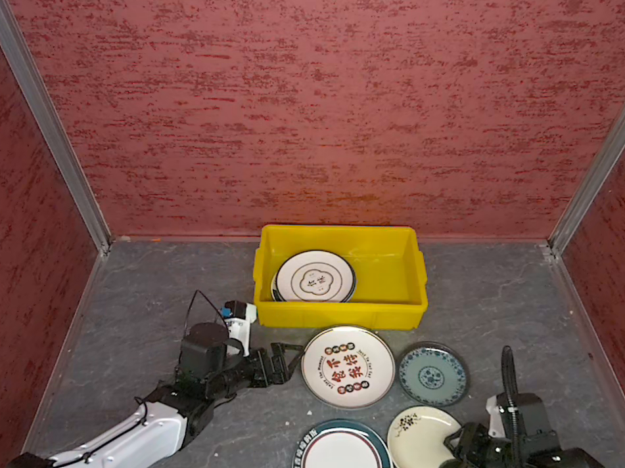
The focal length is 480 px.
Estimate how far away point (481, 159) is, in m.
1.091
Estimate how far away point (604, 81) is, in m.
0.963
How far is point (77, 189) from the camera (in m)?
1.130
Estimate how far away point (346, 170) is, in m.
1.112
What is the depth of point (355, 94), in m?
0.965
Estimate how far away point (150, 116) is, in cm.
101.2
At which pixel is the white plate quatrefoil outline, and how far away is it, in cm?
(303, 276), 112.0 cm
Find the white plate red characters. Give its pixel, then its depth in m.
(345, 366), 1.004 m
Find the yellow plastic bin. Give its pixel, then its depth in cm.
(390, 291), 113.8 cm
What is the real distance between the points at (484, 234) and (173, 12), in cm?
90.3
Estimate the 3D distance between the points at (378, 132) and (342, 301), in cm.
37.5
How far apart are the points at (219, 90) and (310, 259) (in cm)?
42.3
